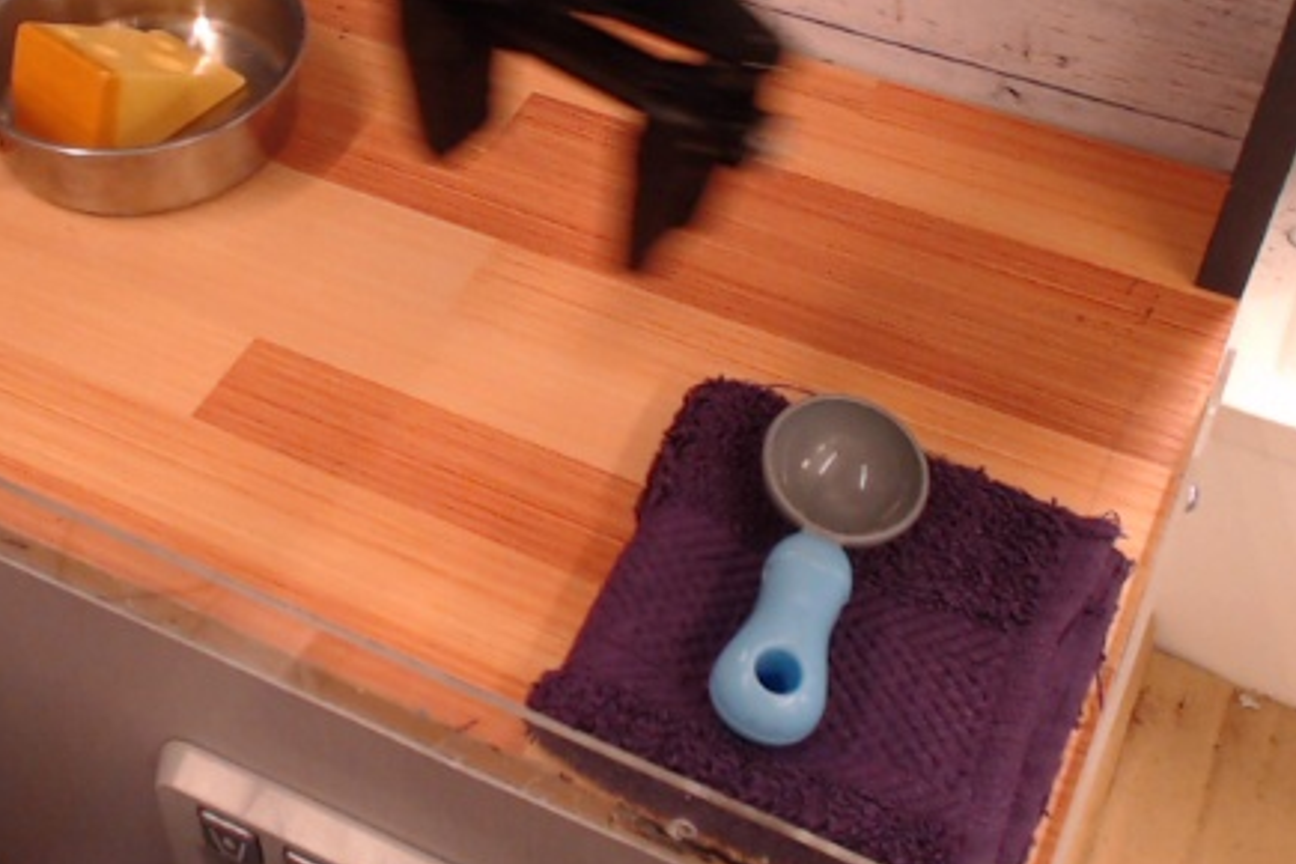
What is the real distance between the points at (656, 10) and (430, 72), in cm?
6.6
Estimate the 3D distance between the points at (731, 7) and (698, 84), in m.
0.017
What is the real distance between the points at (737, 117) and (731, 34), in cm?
1.9
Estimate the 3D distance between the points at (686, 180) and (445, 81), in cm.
7.0
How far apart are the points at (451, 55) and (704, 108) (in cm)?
7.2
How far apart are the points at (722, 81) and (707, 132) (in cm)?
1.1
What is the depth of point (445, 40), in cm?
41.0
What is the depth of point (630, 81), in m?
0.387
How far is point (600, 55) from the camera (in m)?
0.389
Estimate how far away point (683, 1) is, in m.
0.372
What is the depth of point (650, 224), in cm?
39.4
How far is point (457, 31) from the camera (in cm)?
41.3
